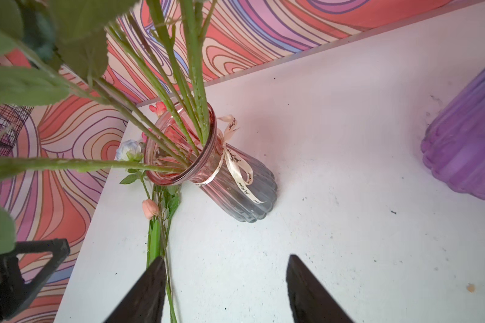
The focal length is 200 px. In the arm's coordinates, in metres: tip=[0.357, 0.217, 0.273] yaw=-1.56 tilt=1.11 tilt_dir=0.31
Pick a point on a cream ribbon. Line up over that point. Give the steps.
Cream ribbon: at (235, 161)
Spot straight below the gripper: (316, 278)
Gap right in the picture ≈ -0.038 m
Gap up in the picture ≈ 0.109 m
Picture right, in the arm's axes = (cos(yaw), sin(yaw)) = (cos(-1.56), sin(-1.56)) = (0.011, -1.000)
Picture up, in the arm's axes = (-sin(yaw), cos(yaw)) = (1.000, 0.011)
Move = gap right × picture right + gap up × picture up = -0.038 × (0.011, -1.000) + 0.109 × (1.000, 0.011) = (0.109, 0.039) m
New position = tip + move = (0.357, 0.217) + (0.109, 0.039) = (0.466, 0.256) m
Distance to move = √(0.109² + 0.039²) = 0.116 m
Lined up to begin with (within 0.02 m)? 0.116 ≥ 0.02, so no
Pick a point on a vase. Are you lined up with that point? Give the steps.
Vase: at (223, 189)
Spot straight below the gripper: (316, 278)
Gap right in the picture ≈ -0.070 m
Gap up in the picture ≈ 0.092 m
Picture right, in the arm's axes = (cos(yaw), sin(yaw)) = (cos(-1.56), sin(-1.56)) = (0.011, -1.000)
Picture up, in the arm's axes = (-sin(yaw), cos(yaw)) = (1.000, 0.011)
Move = gap right × picture right + gap up × picture up = -0.070 × (0.011, -1.000) + 0.092 × (1.000, 0.011) = (0.091, 0.071) m
New position = tip + move = (0.357, 0.217) + (0.091, 0.071) = (0.448, 0.288) m
Distance to move = √(0.091² + 0.071²) = 0.115 m
Lined up (within 0.02 m)? 0.115 ≥ 0.02, so no
